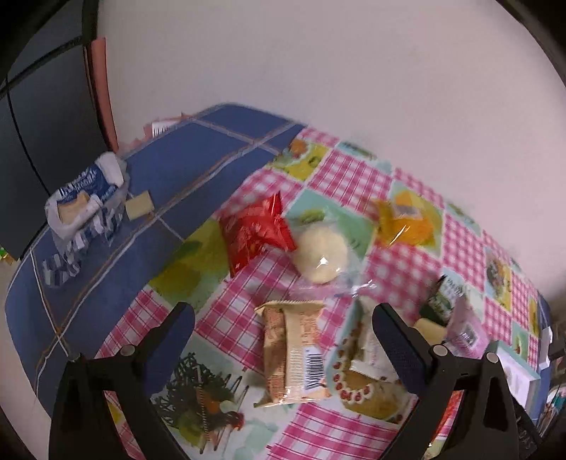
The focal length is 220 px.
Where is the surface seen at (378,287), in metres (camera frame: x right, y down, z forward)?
(0.116, 0.053, 0.239)

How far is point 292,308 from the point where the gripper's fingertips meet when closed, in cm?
5.5

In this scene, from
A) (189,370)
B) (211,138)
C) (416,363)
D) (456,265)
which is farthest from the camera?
(211,138)

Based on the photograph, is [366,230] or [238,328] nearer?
[238,328]

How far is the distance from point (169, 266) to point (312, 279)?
154 millimetres

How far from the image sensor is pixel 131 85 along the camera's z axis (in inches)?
22.99

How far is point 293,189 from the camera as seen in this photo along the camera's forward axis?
12.19 inches

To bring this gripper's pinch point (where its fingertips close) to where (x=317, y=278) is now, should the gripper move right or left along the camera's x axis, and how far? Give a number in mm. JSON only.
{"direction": "right", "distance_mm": 35}

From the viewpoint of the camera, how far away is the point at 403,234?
9.97 inches

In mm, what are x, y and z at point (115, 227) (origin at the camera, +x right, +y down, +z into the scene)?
(-212, -19, 217)

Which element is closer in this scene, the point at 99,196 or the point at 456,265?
the point at 99,196

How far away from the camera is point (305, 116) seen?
0.42m

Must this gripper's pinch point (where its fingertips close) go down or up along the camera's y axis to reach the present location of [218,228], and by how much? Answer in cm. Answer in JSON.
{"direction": "up", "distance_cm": 5.2}

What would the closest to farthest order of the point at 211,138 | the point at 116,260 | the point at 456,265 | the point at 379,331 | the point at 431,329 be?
1. the point at 379,331
2. the point at 431,329
3. the point at 116,260
4. the point at 456,265
5. the point at 211,138

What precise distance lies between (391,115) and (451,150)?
13.6 centimetres

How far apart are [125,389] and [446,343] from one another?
0.29 m

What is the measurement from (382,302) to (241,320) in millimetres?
160

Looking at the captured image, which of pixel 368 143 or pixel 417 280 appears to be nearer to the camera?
pixel 417 280

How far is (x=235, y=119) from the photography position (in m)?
0.42

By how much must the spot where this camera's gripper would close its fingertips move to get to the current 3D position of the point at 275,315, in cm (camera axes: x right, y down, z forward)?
(-0.5, 2.6, 4.5)

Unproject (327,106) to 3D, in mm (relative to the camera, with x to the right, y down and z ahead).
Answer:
(93, -281, 377)

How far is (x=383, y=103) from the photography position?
12.32 inches

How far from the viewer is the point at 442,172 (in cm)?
33.0

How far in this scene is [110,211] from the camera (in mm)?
202

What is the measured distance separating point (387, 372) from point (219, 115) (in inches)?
22.04

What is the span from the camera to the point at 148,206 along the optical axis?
25.0 centimetres

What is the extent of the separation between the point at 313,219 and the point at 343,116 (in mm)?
258
